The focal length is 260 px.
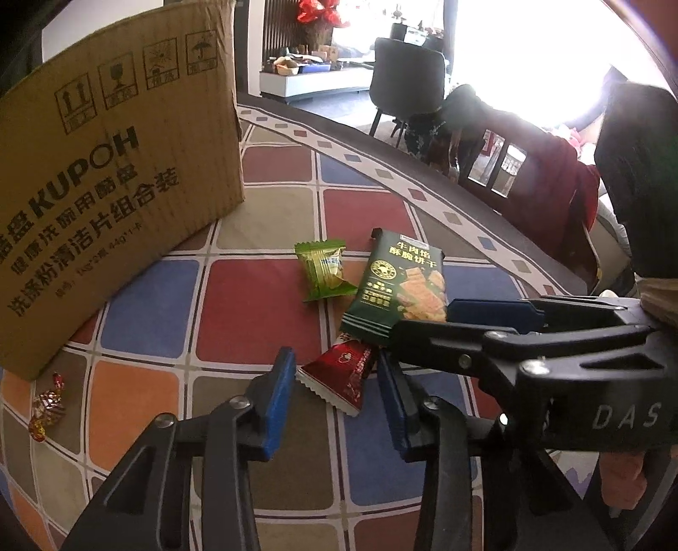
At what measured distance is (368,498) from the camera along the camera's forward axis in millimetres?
94

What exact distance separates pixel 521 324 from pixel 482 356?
7.1cm

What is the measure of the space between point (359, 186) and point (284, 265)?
103mm

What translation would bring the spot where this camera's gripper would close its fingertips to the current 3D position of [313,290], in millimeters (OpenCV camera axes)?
(-12, -34, 9)

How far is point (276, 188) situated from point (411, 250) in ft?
0.39

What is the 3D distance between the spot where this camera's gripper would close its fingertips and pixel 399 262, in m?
0.06

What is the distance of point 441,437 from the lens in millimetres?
61

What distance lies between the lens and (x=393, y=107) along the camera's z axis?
105.0cm

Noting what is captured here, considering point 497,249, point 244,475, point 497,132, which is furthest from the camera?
point 497,132

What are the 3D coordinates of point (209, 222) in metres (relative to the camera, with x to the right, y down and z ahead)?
(-0.089, -0.047, 0.165)

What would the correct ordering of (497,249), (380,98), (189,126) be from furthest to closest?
(380,98)
(497,249)
(189,126)

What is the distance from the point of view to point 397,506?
91mm

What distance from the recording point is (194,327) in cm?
12.9

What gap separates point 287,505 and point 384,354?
3.40 inches

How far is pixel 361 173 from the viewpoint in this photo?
0.726 feet

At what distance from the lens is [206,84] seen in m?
0.09

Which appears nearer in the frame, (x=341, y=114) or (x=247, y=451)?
(x=247, y=451)

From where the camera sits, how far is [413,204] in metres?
0.21

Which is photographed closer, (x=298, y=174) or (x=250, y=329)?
(x=250, y=329)

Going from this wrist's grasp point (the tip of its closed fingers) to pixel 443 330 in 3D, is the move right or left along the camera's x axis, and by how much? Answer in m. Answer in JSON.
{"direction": "right", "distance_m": 0.039}

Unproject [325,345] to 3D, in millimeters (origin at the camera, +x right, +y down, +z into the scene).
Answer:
(-5, 29, 134)

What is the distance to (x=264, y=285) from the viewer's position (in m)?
0.15

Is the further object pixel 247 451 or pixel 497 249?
pixel 497 249

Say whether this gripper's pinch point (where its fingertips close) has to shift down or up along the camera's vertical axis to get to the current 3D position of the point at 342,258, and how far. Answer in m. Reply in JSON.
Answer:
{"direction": "up", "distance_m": 0.052}

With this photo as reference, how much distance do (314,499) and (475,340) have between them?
9.9 cm

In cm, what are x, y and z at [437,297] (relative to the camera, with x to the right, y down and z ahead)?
(5.3, 0.4, 12.7)

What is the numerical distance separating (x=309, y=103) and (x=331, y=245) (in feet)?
8.77
